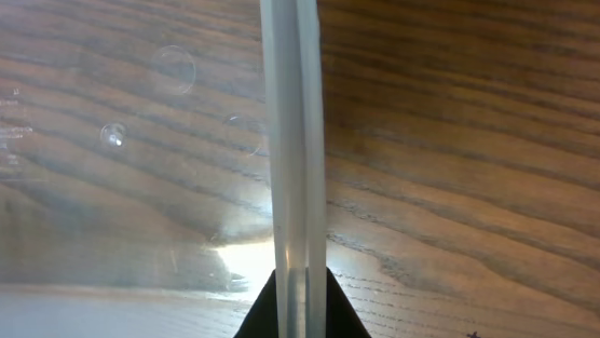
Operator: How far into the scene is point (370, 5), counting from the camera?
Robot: Approx. 135 millimeters.
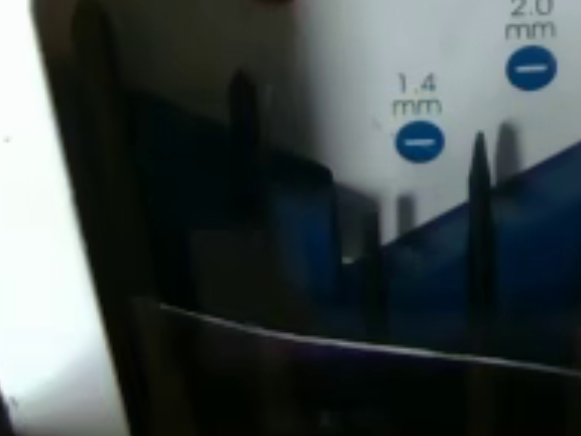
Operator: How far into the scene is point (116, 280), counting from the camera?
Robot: Approx. 78 millimeters.
